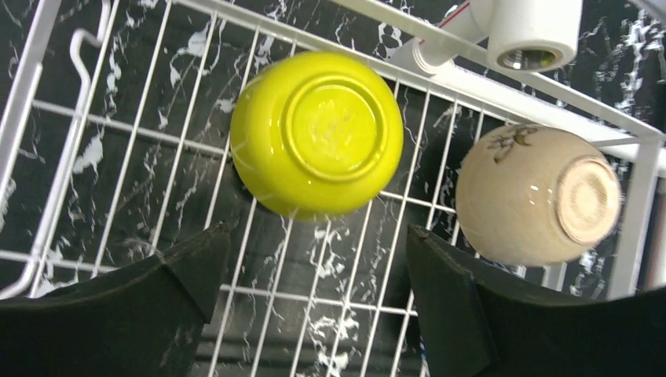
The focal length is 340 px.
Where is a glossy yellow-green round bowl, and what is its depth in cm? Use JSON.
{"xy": [316, 133], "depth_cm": 18.3}
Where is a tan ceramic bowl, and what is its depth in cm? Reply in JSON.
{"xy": [539, 196], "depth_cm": 22.1}
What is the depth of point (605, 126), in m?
0.375
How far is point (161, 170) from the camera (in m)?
0.246
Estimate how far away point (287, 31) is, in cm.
21.8
